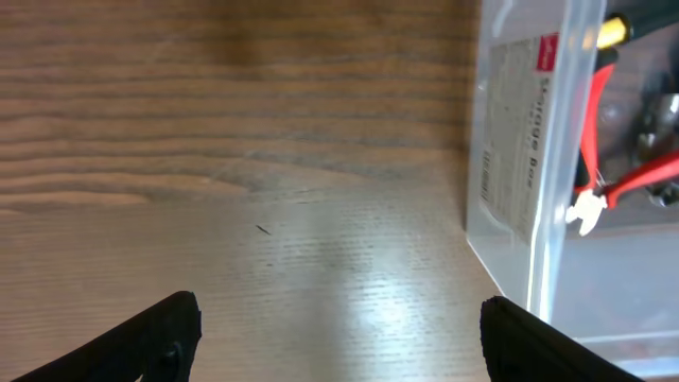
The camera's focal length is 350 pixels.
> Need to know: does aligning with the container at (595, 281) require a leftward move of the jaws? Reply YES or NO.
NO
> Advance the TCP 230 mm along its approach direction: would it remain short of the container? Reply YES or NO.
NO
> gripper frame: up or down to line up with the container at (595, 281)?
down
